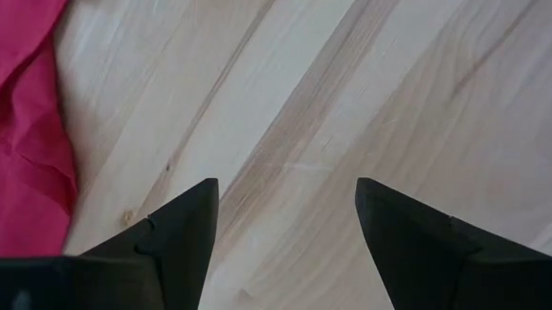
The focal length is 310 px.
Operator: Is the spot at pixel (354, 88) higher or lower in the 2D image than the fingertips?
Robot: In the 2D image, the spot at pixel (354, 88) appears higher than the fingertips.
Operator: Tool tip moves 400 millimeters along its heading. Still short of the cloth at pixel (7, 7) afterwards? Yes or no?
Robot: no
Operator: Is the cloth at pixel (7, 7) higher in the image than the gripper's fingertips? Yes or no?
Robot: Yes.
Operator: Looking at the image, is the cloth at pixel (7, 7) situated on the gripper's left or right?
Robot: It's left for the cloth at pixel (7, 7).
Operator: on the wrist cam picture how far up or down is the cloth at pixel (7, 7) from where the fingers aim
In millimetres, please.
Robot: I'd say 73 millimeters up.
